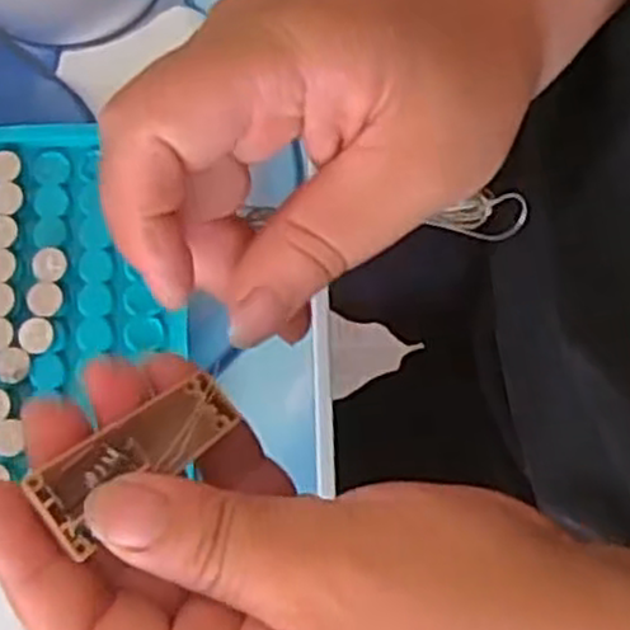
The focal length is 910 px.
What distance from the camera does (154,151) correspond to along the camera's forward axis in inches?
6.99

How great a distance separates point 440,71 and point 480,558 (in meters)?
0.101

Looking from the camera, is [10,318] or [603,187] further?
[10,318]

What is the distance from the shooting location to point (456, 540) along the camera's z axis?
0.596ft

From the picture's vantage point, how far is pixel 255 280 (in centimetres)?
20.5

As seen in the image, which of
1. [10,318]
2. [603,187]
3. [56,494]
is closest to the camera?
[56,494]

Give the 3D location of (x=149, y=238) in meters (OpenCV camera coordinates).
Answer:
(-0.034, -0.016, 0.182)

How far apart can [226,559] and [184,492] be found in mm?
18

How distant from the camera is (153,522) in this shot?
0.191 meters

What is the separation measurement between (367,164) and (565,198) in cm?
9.0

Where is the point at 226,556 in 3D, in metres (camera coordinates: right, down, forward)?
(-0.018, 0.049, 0.188)

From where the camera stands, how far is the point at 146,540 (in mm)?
191

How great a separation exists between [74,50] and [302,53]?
16.0 centimetres

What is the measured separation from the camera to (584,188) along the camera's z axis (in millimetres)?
258

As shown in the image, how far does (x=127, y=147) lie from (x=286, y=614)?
9.7cm

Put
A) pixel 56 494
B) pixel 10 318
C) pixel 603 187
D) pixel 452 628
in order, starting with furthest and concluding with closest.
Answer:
pixel 10 318, pixel 603 187, pixel 56 494, pixel 452 628

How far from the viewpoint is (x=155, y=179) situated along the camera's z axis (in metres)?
0.180

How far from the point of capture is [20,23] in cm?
31.5

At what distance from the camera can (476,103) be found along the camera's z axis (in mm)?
203

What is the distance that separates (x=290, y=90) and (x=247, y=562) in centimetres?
9.6

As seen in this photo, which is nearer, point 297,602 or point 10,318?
point 297,602

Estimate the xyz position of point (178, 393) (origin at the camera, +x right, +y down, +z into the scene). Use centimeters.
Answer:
(-3.3, 1.9, 21.6)

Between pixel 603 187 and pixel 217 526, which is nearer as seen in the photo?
pixel 217 526
